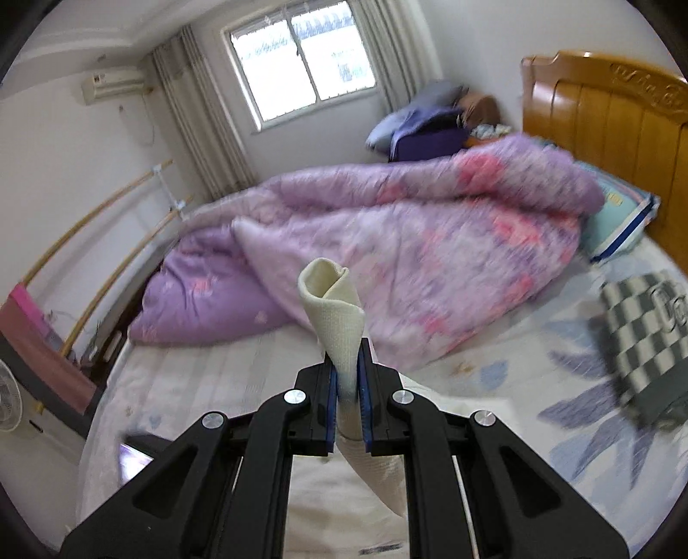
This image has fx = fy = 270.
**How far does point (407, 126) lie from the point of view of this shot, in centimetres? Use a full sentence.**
The camera is separated from point (407, 126) by 165.0 cm.

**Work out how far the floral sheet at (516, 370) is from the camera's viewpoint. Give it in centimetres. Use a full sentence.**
From the lens, the floral sheet at (516, 370) is about 41.5 cm away.

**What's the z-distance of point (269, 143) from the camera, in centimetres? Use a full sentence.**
From the viewpoint of this photo, point (269, 143) is 254.1 cm away.

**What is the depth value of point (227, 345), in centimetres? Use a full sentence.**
The range from the camera to point (227, 345) is 70.7 cm.

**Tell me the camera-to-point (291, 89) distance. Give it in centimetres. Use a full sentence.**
Point (291, 89) has a depth from the camera of 226.6 cm.

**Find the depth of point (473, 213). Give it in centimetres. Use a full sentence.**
The z-distance from the camera to point (473, 213) is 53.6 cm.

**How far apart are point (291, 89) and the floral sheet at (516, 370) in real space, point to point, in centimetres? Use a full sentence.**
The floral sheet at (516, 370) lies at a distance from point (291, 89) of about 303.4 cm.

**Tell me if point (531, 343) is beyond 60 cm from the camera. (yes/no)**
no

